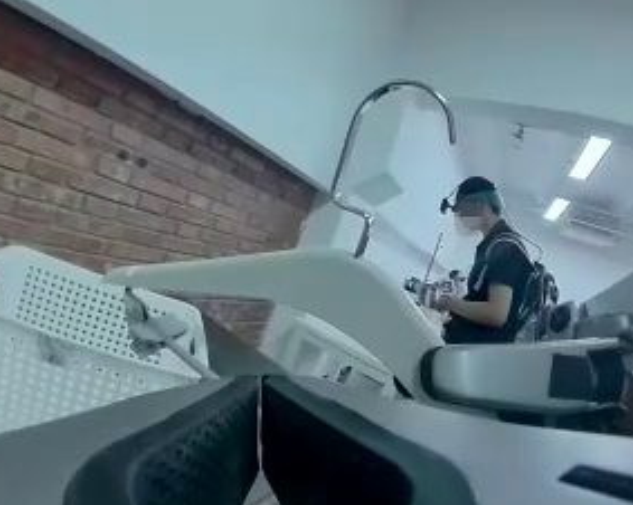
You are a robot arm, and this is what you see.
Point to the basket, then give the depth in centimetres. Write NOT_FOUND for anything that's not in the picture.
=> (57, 342), 30 cm
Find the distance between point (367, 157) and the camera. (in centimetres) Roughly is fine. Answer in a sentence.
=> It's about 176 cm away.
